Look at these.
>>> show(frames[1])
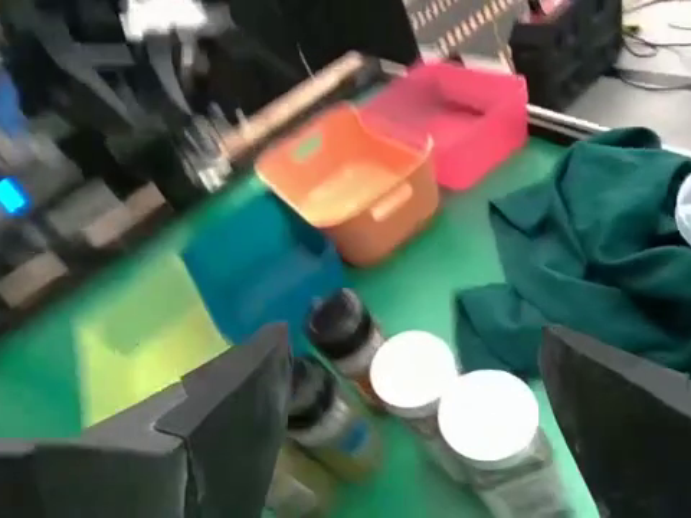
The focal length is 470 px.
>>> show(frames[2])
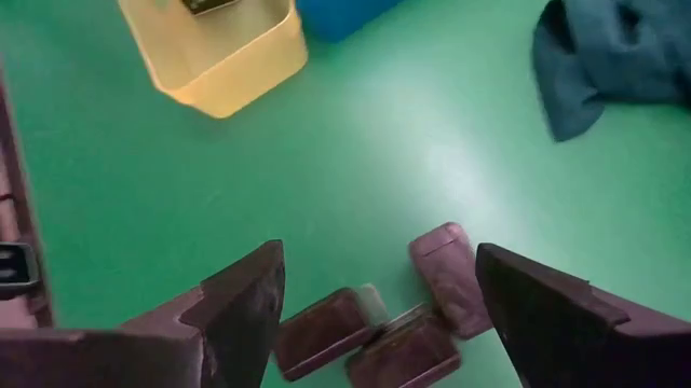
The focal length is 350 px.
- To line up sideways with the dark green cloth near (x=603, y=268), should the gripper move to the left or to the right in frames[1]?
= right
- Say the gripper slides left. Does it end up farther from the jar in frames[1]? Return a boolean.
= true
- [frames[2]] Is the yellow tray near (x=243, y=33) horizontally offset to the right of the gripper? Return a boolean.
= false
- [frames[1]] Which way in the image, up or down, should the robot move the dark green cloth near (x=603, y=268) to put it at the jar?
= down
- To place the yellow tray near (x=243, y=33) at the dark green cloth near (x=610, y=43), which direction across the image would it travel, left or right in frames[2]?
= right
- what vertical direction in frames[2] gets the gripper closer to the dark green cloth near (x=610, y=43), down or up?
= up
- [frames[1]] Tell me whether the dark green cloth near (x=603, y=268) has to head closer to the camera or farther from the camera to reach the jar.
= closer
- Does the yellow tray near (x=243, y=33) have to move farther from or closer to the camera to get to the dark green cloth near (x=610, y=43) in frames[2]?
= closer
